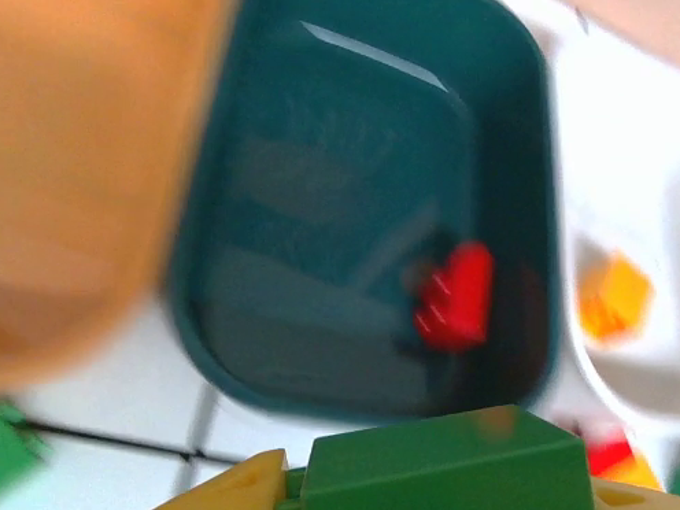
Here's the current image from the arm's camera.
Question: If a second camera were placed far out along the first camera's view direction, facing back at it, which object would it see as more distant, the green lego brick at (448, 509) or the red brick at (457, 296)?
Answer: The green lego brick.

Question: To set a sponge in the opposite half of the image from the part of the orange container at (78, 146), should the robot put it in the left or right half?
Answer: Right.

